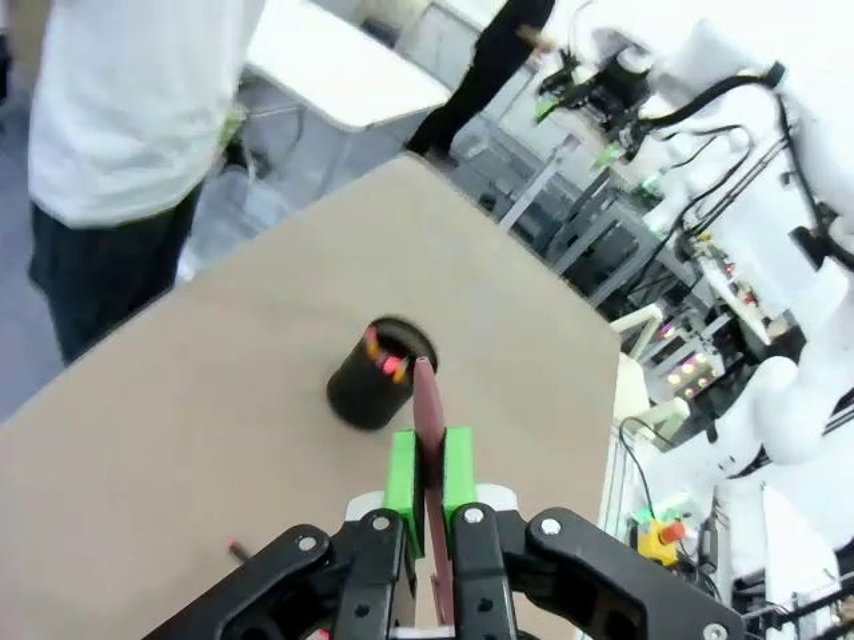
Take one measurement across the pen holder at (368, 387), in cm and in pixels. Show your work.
True span ≈ 12.3 cm
Edge pixels: (340, 416), (418, 330)
Span in the image = √((418 - 340)² + (416 - 330)²) = 116 px
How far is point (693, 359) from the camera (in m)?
2.61
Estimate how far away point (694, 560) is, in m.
0.84
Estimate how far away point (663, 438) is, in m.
1.07
